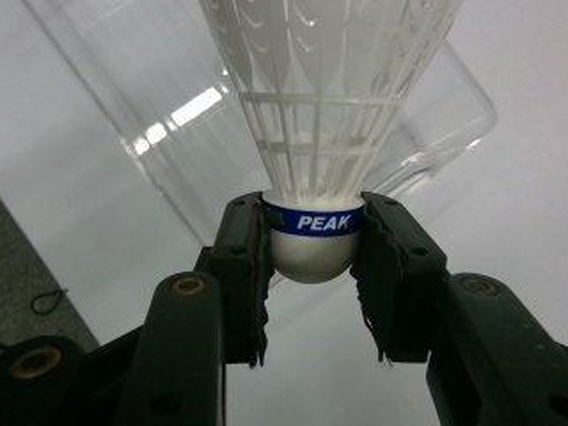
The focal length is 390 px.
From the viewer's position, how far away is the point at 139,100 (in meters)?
0.253

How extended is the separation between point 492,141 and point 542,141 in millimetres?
37

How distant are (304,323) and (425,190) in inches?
4.81

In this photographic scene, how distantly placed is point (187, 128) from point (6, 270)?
0.830 meters

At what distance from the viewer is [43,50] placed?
0.817ft

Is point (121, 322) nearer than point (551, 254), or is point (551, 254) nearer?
point (121, 322)

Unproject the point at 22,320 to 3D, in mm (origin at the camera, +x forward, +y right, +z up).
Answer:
(842, -586, -240)

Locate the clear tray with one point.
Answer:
(441,98)

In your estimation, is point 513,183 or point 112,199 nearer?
point 112,199

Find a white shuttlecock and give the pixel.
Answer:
(316, 134)

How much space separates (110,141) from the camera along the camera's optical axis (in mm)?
251

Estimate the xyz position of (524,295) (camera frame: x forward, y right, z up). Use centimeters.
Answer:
(26.9, 16.6, -5.7)

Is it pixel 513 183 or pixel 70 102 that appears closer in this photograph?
pixel 70 102

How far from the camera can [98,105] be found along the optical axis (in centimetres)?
25.1

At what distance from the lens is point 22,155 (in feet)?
0.807

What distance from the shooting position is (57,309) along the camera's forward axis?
845 millimetres

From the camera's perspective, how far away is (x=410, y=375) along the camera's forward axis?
261 millimetres

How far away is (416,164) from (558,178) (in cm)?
10.3

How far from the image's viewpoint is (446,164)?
10.54 inches
